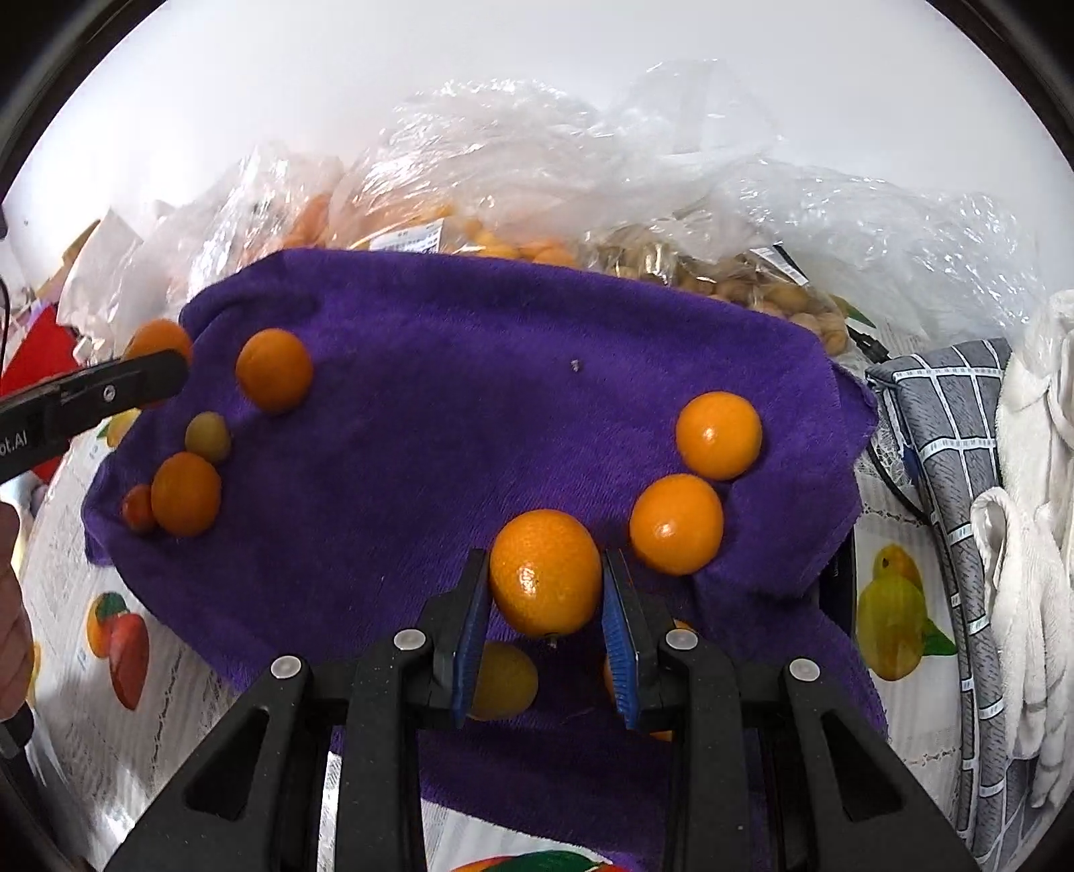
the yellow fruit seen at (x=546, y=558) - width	29 mm
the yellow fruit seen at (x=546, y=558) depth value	103 mm
